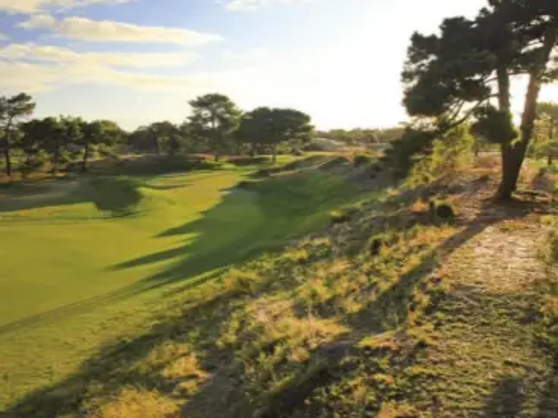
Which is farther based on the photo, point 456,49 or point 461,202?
point 461,202

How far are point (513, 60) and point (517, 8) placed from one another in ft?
6.72

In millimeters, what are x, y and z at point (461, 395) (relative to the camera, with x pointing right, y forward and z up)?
(2997, 8536, -3119)

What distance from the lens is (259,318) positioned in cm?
1497

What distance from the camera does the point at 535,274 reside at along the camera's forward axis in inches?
512

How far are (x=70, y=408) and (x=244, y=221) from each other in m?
27.7

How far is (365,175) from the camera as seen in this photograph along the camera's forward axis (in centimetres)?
4921

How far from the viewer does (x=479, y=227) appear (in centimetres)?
1896

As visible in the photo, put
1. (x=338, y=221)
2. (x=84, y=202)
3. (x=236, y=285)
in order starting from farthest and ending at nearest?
1. (x=84, y=202)
2. (x=338, y=221)
3. (x=236, y=285)

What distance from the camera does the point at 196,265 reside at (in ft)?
82.0

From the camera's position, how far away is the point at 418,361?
9734mm

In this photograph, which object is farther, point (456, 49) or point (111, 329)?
point (456, 49)

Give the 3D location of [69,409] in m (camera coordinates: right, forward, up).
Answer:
(-4.91, 10.86, -4.69)

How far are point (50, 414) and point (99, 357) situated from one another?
127 inches

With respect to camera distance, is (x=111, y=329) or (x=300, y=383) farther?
(x=111, y=329)

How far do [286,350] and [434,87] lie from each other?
42.9 ft

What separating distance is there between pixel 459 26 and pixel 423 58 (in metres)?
2.02

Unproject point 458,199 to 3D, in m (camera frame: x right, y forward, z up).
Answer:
(8.90, 25.56, 0.47)

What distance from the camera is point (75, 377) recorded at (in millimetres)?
12779

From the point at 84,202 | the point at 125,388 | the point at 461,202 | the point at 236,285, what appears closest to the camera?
the point at 125,388

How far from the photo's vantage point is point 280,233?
105ft

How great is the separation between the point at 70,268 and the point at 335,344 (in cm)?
1707

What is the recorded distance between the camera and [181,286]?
68.6 ft
